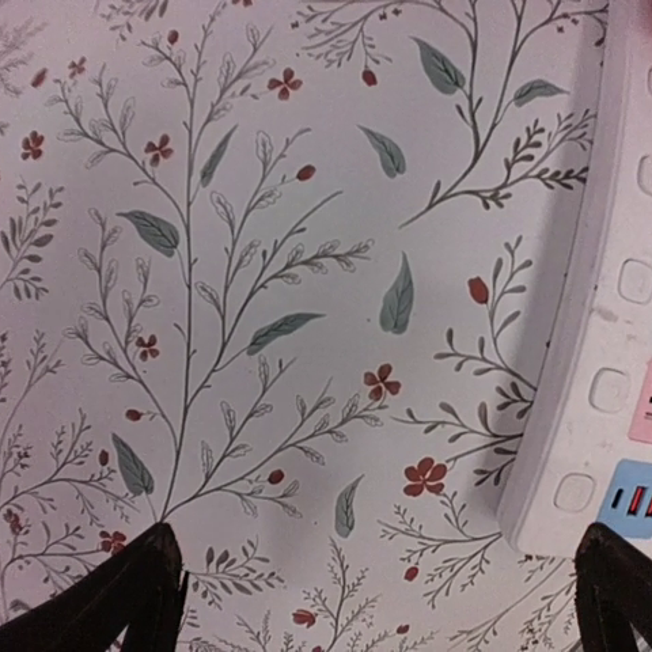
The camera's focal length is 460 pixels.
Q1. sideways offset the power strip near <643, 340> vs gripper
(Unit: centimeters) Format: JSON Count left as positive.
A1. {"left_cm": -10}

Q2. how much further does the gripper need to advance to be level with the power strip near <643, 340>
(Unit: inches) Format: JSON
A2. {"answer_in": 3}

